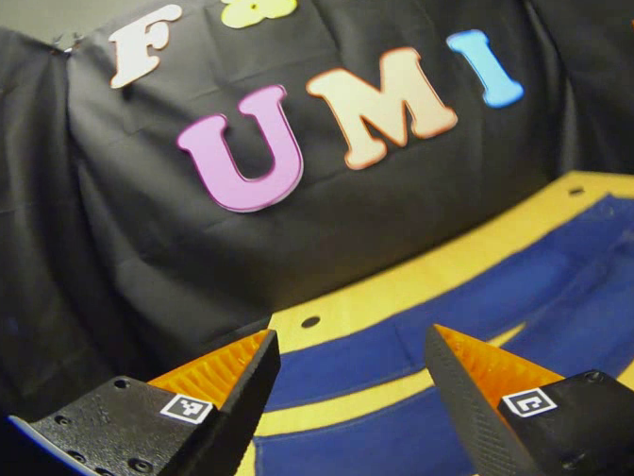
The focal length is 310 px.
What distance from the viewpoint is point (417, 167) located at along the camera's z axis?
2.487 ft

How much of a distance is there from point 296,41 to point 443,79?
0.443 m

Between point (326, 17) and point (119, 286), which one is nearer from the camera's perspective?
point (326, 17)

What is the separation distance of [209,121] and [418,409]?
0.817m

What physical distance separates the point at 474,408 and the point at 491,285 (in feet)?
1.632

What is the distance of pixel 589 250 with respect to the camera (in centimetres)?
37.7

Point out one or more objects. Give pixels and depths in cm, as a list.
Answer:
- yellow table [397, 287]: 69.7 cm

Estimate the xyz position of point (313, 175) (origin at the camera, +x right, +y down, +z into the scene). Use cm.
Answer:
(-1.0, -18.1, 75.5)

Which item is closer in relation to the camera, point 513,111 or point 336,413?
point 336,413

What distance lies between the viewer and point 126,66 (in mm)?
683

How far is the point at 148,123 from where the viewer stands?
70.8 cm

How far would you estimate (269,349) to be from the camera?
138 millimetres

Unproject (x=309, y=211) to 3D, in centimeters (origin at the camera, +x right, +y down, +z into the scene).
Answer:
(-1.9, -7.9, 78.5)

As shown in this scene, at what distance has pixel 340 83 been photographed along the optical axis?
692 millimetres

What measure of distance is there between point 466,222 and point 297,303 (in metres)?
0.570

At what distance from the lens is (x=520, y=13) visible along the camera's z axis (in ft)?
1.925

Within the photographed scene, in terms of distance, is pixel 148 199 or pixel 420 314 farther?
pixel 148 199

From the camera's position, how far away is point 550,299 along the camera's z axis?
348 millimetres
